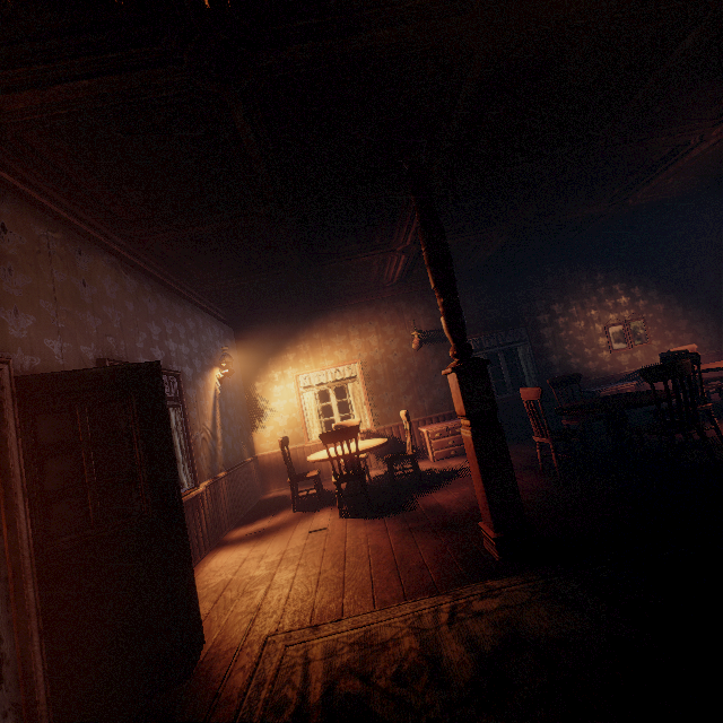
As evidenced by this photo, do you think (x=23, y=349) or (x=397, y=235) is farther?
(x=397, y=235)

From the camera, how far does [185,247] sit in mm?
4711

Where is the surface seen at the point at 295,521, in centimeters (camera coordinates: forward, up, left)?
(536, -237, 98)

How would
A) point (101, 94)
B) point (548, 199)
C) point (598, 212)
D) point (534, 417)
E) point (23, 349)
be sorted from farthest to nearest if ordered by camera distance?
point (598, 212) > point (548, 199) > point (534, 417) > point (23, 349) > point (101, 94)

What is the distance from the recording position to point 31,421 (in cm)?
251

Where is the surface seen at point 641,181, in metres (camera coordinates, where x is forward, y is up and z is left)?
(5.71, 2.85, -4.42)

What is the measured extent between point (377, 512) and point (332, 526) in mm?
642

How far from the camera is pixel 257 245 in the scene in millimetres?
5066

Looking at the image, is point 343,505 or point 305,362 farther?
point 305,362

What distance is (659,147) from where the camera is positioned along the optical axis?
15.8 ft

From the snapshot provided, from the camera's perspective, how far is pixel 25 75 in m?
2.26

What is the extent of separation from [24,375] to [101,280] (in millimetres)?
1671

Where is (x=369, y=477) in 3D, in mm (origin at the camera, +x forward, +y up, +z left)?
(6660, -2133, -156)

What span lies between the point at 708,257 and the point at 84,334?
12.5 metres

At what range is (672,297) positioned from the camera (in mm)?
8625

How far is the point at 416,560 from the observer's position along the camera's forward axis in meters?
3.30

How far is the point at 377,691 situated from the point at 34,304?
11.9 feet

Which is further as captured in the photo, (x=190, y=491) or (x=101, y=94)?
(x=190, y=491)

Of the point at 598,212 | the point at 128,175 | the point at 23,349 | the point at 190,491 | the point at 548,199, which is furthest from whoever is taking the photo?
the point at 598,212

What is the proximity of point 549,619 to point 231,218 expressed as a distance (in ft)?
15.4

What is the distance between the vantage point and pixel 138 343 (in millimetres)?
4270

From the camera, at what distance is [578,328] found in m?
8.48

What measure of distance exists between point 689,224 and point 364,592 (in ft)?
36.0
